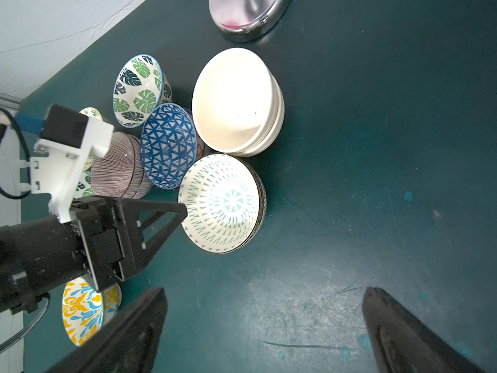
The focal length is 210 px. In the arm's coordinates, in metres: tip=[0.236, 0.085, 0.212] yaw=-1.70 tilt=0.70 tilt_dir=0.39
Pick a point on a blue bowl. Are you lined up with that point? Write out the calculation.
Blue bowl: pixel (169, 137)
Going straight down, the gripper lands at: (317, 243)
Offset right in the image ≈ -0.235 m
Offset up in the image ≈ 0.155 m
Image right, in the arm's axes = (cos(yaw), sin(yaw)) = (cos(-1.70), sin(-1.70)) = (-0.129, -0.992)
Image up, in the arm's axes = (-sin(yaw), cos(yaw)) = (0.992, -0.129)
Move = offset right × image right + offset up × image up = -0.235 × (-0.129, -0.992) + 0.155 × (0.992, -0.129) = (0.184, 0.213) m
Target = tip + move = (0.236, 0.085) + (0.184, 0.213) = (0.420, 0.298) m
Distance to move = √(0.184² + 0.213²) = 0.281 m
Lined up (within 0.02 m)? 0.281 ≥ 0.02, so no
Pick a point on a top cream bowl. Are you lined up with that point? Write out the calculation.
Top cream bowl: pixel (235, 101)
Going straight down, the gripper lands at: (317, 243)
Offset right in the image ≈ -0.104 m
Offset up in the image ≈ 0.188 m
Image right, in the arm's axes = (cos(yaw), sin(yaw)) = (cos(-1.70), sin(-1.70)) = (-0.129, -0.992)
Image up, in the arm's axes = (-sin(yaw), cos(yaw)) = (0.992, -0.129)
Move = offset right × image right + offset up × image up = -0.104 × (-0.129, -0.992) + 0.188 × (0.992, -0.129) = (0.200, 0.079) m
Target = tip + move = (0.236, 0.085) + (0.200, 0.079) = (0.436, 0.164) m
Distance to move = √(0.200² + 0.079²) = 0.215 m
Lined up (within 0.02 m)? 0.215 ≥ 0.02, so no
